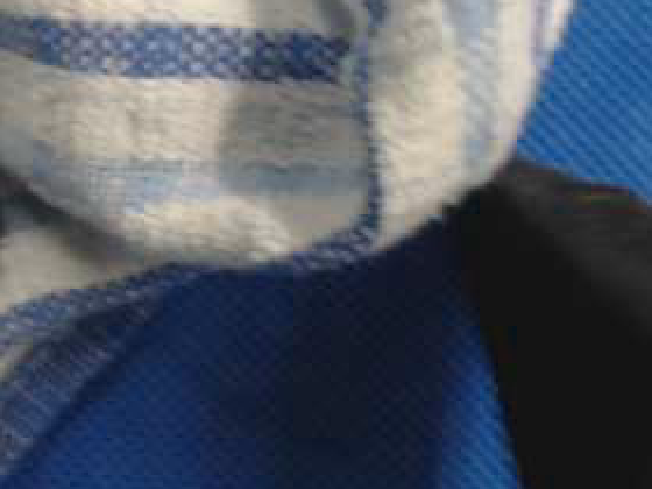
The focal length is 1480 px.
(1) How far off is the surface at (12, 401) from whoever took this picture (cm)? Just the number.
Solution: 16.7
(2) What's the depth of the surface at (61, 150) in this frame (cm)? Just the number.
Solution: 14.4
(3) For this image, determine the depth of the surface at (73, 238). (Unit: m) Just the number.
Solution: 0.155
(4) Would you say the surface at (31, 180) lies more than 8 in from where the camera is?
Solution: No
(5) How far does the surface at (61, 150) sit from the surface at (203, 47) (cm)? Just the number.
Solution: 1.8
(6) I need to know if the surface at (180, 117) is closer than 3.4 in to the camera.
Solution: No
